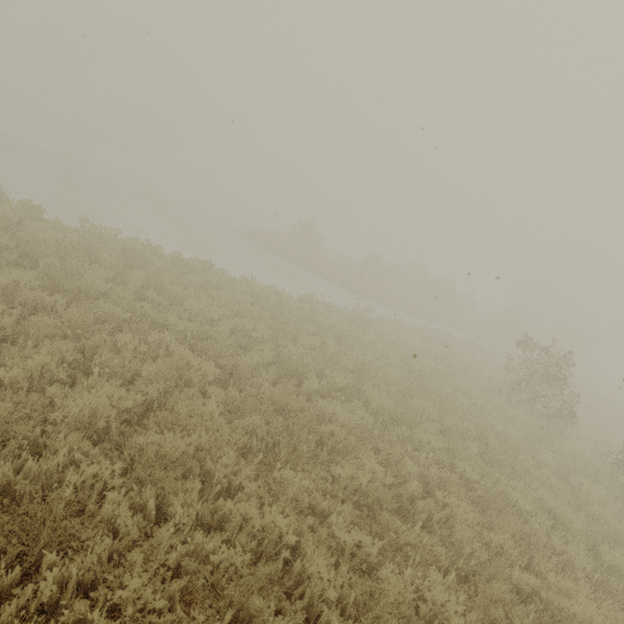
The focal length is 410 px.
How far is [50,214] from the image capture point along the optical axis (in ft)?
49.5

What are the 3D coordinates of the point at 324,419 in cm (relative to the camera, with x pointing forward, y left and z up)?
(850, -29, -225)

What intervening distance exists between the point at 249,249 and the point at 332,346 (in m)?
14.6

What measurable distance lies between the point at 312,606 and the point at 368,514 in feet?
6.10

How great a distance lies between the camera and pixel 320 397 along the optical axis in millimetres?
8672

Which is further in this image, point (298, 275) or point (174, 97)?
point (174, 97)

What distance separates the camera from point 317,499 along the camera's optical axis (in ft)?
18.6

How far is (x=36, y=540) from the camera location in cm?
384

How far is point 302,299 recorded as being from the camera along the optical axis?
14778 millimetres

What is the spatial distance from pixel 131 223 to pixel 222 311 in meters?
10.4

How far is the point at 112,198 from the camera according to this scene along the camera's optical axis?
73.3 feet

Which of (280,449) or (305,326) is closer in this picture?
(280,449)

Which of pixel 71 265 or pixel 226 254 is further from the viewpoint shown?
pixel 226 254

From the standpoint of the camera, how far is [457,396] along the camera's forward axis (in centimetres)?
1245

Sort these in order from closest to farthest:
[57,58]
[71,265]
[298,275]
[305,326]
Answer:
[71,265] < [305,326] < [298,275] < [57,58]

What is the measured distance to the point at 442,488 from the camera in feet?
22.8

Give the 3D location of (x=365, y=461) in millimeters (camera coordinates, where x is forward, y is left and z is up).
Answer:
(6530, -898, -2417)

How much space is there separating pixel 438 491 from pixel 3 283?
8223 mm

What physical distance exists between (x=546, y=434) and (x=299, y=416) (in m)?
8.64

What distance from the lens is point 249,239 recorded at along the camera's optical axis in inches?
1131

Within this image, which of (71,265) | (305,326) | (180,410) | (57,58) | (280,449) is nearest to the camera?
(180,410)
